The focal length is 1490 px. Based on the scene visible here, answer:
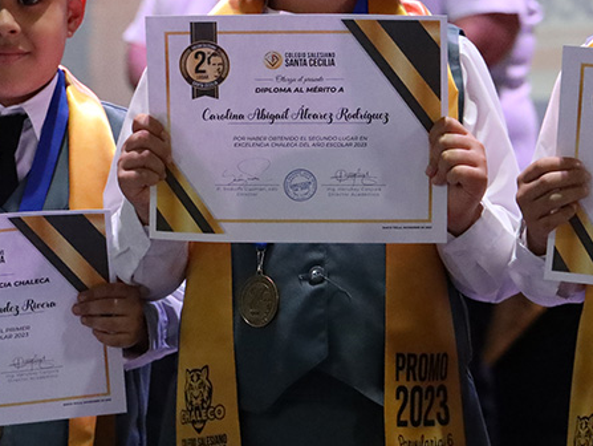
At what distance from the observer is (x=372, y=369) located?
1759 millimetres

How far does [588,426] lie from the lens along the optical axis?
5.64ft

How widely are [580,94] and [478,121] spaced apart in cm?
19

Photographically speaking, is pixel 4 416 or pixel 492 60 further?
pixel 492 60

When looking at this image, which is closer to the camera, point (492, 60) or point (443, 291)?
point (443, 291)

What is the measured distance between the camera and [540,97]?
4954 mm

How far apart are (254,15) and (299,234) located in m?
0.26

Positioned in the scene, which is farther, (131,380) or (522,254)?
(131,380)

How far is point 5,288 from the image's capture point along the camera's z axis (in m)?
1.88

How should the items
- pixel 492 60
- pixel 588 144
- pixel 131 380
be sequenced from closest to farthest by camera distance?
pixel 588 144 < pixel 131 380 < pixel 492 60

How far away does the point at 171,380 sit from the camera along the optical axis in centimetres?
231

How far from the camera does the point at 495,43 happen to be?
3.22 meters

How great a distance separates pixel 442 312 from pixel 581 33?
3202mm

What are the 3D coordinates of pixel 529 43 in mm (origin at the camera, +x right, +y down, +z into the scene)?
(530, -407, 3359)

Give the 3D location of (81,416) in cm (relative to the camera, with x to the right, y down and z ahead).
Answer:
(-27, 24, 191)

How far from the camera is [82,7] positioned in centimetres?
208

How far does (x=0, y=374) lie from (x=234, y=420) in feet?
1.04

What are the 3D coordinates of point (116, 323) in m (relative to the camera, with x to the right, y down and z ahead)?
(-0.22, 0.12, 1.87)

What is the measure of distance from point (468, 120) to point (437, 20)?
0.18 meters

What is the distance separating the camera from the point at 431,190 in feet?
5.57

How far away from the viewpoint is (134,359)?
1.97 m

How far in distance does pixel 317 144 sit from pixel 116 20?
425 cm

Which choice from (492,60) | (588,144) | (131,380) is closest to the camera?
(588,144)
